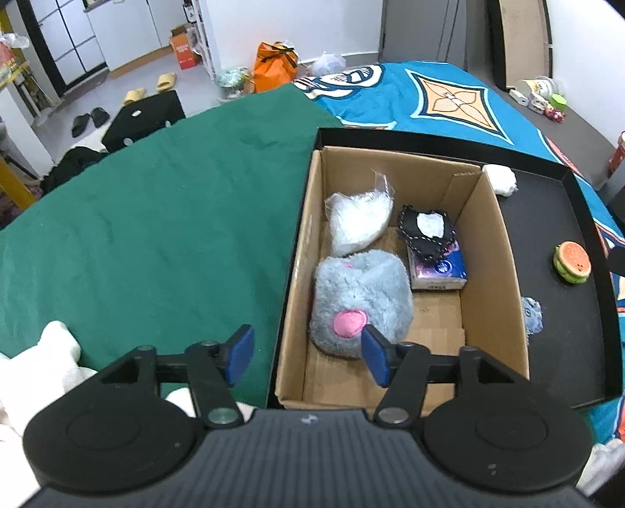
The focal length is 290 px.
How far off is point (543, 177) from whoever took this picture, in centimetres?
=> About 31.9 centimetres from the camera.
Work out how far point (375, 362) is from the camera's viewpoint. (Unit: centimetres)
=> Estimated at 10.7 centimetres.
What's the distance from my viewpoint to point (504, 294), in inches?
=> Estimated at 6.6 inches.
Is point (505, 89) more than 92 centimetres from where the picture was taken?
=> No.
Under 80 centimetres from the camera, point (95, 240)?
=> Yes.
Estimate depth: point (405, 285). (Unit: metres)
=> It's about 0.200 metres away.
